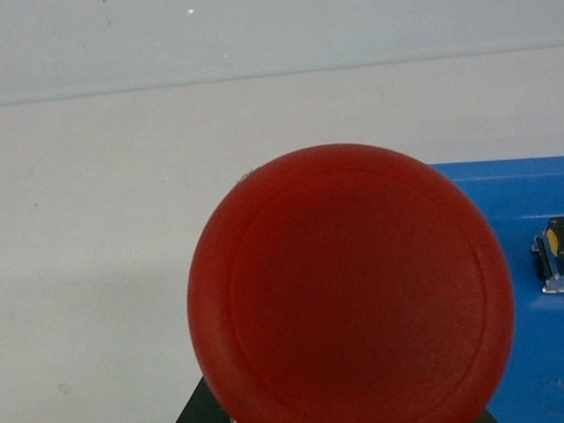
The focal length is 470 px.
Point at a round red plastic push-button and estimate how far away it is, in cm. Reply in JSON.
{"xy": [352, 312], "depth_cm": 6.0}
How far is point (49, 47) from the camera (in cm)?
39.1
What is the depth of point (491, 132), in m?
0.330
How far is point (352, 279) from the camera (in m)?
0.061
